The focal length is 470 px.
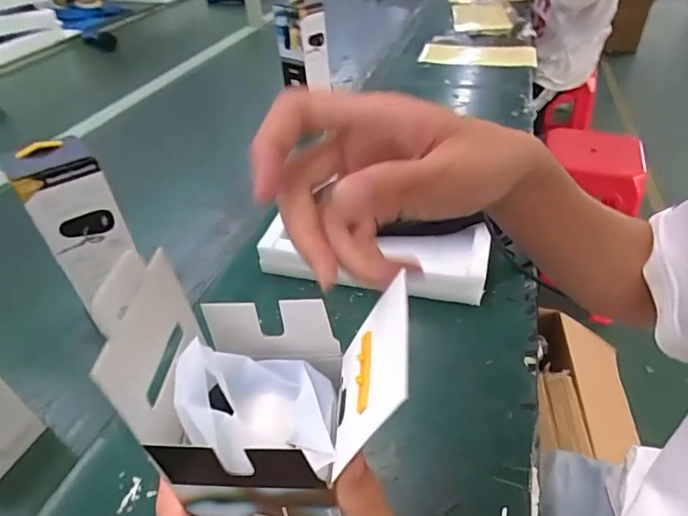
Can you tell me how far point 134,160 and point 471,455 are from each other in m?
1.530

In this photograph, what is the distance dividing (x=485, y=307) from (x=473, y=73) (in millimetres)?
911

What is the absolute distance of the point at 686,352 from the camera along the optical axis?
0.331 metres

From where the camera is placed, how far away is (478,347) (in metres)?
0.506

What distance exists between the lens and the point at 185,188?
6.099 ft

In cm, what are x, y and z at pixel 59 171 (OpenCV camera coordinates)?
(-27.2, -8.2, 48.7)

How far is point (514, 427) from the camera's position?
0.426 m

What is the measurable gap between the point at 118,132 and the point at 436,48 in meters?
0.978

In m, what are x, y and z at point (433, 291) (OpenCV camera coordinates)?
(0.108, 0.041, 0.560)

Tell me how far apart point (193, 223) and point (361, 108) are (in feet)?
6.094

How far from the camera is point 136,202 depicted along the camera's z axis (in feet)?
5.835

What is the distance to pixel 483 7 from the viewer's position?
5.544ft

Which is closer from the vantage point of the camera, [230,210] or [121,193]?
[121,193]

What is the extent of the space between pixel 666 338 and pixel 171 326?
349mm

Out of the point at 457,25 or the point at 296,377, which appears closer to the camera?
the point at 296,377

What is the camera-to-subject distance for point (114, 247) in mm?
546

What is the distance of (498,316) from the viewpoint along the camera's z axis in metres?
0.543

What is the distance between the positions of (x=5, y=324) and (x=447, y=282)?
67.7cm

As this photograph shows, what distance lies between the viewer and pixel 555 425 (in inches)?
36.40

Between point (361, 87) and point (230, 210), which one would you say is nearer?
point (361, 87)

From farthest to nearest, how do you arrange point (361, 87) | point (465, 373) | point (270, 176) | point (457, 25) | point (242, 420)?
point (457, 25), point (361, 87), point (465, 373), point (270, 176), point (242, 420)

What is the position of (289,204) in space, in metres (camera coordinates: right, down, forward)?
(-0.026, -0.025, 0.235)

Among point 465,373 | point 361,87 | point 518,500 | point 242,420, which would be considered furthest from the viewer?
point 361,87
